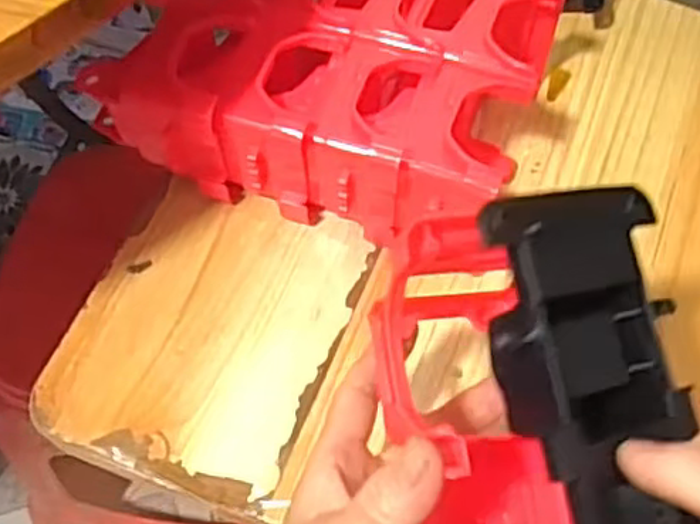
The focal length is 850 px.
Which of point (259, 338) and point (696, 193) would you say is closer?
point (259, 338)

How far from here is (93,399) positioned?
41.9 centimetres

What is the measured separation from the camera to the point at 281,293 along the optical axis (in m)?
0.450

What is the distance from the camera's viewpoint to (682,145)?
0.500 m

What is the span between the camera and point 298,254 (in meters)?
0.465

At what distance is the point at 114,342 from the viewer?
0.435 m

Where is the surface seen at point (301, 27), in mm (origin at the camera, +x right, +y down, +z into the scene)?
(-25, -123, 445)

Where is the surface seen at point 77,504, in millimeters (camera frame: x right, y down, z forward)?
(-268, 239, 836)

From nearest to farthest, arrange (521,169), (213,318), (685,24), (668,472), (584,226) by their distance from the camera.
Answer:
(668,472)
(584,226)
(213,318)
(521,169)
(685,24)

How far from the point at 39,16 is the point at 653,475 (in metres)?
0.253

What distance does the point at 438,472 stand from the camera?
0.259 m

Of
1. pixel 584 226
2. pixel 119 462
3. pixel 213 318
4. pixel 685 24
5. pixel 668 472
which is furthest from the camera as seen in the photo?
pixel 685 24

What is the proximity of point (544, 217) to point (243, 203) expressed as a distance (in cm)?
25.6

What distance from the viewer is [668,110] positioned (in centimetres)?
51.2

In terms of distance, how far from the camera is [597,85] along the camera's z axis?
52.3cm

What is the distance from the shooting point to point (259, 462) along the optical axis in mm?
402

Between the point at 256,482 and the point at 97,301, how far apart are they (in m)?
0.131

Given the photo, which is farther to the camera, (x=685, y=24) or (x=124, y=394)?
(x=685, y=24)

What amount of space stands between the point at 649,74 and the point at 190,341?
32.3 centimetres

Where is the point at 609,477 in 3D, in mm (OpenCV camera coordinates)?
(75, 62, 244)

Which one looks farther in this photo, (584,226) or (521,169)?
(521,169)

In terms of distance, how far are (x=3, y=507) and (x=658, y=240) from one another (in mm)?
766

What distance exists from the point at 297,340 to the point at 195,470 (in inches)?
3.20
